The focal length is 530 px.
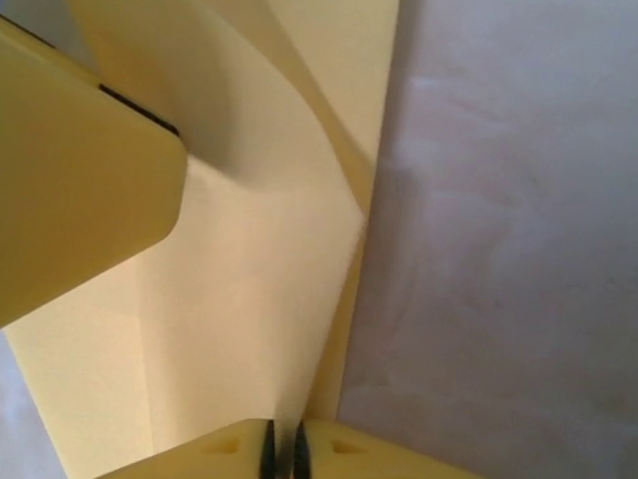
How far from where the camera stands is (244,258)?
9.5 cm

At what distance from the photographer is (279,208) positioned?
91 mm

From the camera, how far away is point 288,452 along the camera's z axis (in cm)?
9.3

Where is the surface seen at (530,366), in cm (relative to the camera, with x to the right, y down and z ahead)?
(3.0, 1.8, 7.8)

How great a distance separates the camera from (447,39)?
7.8 centimetres

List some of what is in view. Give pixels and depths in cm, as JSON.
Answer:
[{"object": "thin paper", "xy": [244, 294], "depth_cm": 9.6}]

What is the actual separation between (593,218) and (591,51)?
0.022 m

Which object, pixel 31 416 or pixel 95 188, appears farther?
pixel 31 416

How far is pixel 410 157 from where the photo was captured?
0.082m

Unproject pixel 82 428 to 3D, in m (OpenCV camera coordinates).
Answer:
(-0.055, 0.044, 0.118)

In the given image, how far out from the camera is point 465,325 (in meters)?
0.081

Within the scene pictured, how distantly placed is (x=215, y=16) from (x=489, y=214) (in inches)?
2.26

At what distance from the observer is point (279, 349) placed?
0.094 m

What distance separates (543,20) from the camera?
73 millimetres

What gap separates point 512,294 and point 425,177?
0.021 meters

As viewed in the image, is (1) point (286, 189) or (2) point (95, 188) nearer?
(2) point (95, 188)

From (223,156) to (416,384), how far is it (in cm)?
5.1
